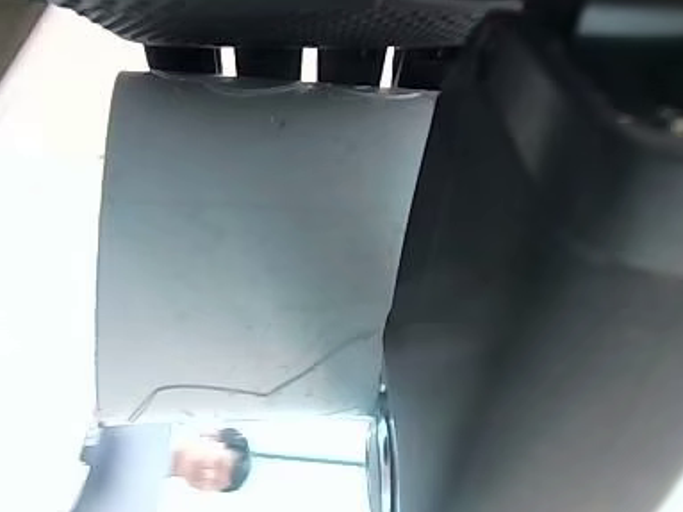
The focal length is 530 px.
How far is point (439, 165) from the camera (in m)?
0.07
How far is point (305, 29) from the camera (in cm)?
8.4
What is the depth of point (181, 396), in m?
0.10
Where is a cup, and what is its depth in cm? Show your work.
Position in the image: (255, 256)
Edge pixels: (248, 415), (272, 84)
Size in the image = √((272 − 248)² + (415 − 84)²) = 332 px
Real size ≈ 6.4 cm
Distance from the camera = focal length × real size / size in the image = 530 × 6.4 / 332 = 10.2 cm
